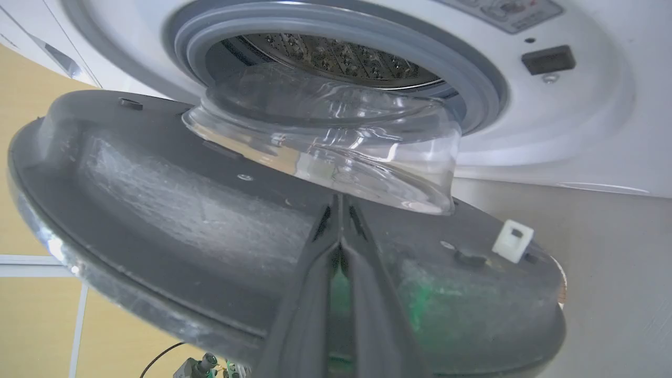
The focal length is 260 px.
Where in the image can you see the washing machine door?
(174, 220)

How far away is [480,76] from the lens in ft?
0.558

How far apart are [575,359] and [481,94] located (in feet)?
1.850

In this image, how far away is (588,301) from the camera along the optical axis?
1.450 ft

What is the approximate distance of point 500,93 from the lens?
0.186m

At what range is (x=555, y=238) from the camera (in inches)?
19.32

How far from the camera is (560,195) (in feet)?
1.630

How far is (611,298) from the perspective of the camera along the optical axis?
0.419 m

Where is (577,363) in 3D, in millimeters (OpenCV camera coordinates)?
(440, 323, 437)

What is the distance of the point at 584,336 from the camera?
1.435 ft

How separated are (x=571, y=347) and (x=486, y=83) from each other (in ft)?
1.850

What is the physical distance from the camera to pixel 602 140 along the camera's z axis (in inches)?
8.05

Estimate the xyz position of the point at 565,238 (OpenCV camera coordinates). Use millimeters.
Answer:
(444, 101, 480)
